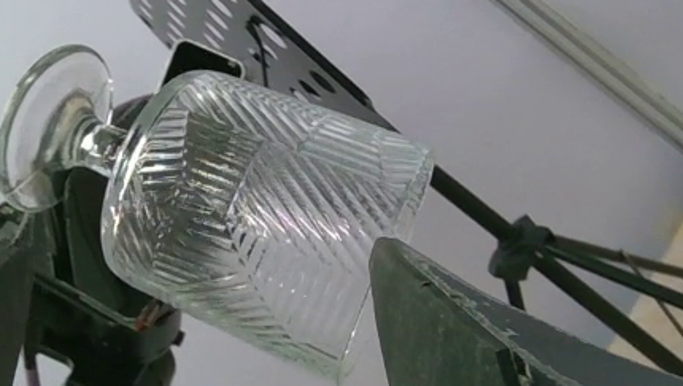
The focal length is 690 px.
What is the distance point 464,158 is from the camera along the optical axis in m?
0.945

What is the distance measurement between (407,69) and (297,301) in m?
0.795

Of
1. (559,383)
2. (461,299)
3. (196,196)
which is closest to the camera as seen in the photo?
(559,383)

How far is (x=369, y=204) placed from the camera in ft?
0.536

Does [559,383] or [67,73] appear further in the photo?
[67,73]

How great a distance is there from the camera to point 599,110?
3.325ft

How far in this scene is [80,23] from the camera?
2.619ft

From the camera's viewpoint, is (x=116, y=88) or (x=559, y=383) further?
(x=116, y=88)

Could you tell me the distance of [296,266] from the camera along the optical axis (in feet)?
0.534

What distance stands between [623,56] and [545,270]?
474 mm

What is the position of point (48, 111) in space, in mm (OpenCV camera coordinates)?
(-84, -23, 186)

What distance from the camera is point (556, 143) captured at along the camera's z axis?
98.9cm

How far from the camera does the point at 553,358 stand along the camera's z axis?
9.2 cm

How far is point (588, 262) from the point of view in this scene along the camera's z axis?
0.623 metres

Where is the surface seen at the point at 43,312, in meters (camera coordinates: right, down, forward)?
(-0.166, 0.067, 0.364)

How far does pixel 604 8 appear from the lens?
0.930 meters

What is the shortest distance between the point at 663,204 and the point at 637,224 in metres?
0.050

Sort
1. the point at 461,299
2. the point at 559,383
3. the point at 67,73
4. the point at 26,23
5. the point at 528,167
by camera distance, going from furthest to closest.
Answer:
the point at 528,167
the point at 26,23
the point at 67,73
the point at 461,299
the point at 559,383

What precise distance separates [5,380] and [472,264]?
84.3cm

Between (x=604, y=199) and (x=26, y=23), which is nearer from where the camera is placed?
(x=26, y=23)

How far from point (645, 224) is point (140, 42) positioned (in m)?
0.719

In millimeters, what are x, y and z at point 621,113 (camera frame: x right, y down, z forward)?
(377, -112, 1024)

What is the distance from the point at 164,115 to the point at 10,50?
71.6 cm
